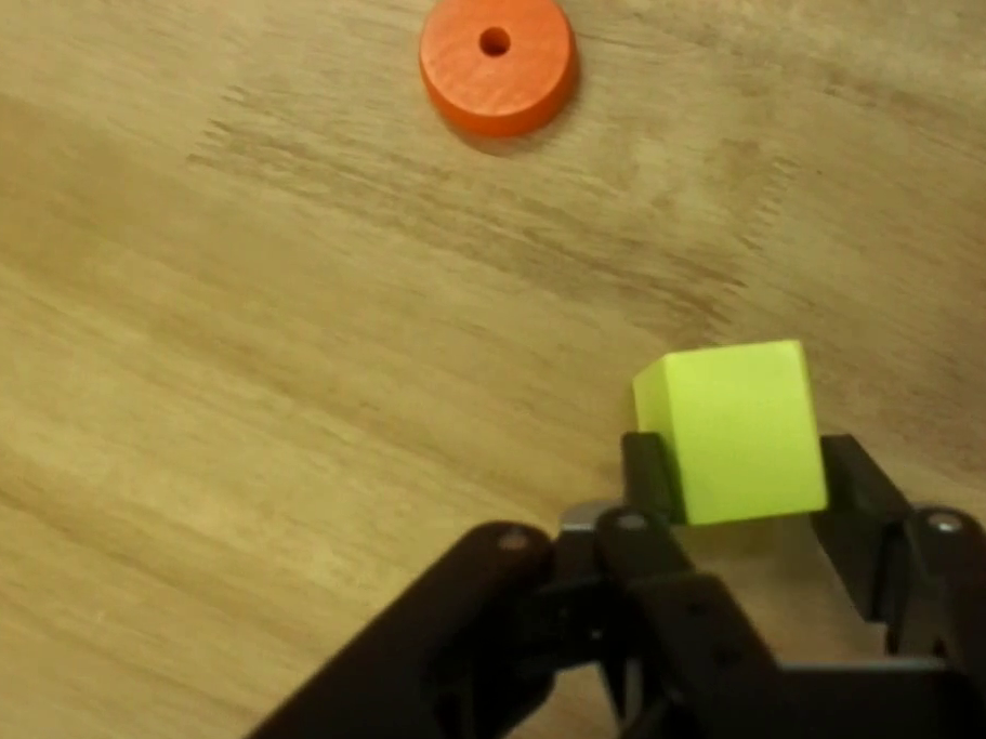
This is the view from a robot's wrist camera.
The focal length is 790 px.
Question: Tell me the distance from the viewpoint to the yellow block. Roughly is fine. Answer in a sentence.
Answer: From where the picture was taken, the yellow block is about 15 cm away.

Question: Exceeds 7 cm in width: the yellow block? Reply YES or NO.
Answer: NO.

